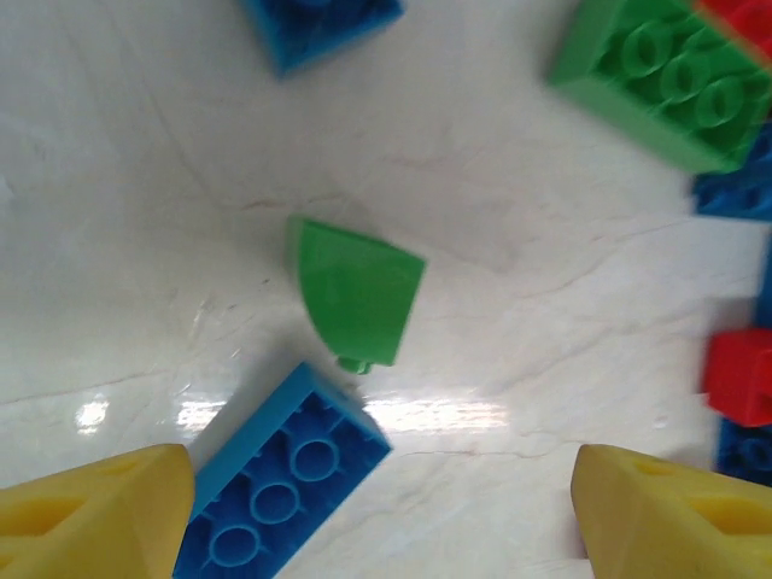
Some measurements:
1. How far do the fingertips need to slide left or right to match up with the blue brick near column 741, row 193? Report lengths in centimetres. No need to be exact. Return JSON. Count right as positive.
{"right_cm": 12}
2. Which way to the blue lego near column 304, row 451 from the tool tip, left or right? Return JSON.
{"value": "left"}
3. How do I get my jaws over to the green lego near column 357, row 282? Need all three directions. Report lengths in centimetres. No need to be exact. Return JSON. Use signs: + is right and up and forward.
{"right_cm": -1, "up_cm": 3, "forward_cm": 3}
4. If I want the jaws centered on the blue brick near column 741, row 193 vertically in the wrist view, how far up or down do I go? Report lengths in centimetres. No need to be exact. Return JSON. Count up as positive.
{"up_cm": 3}
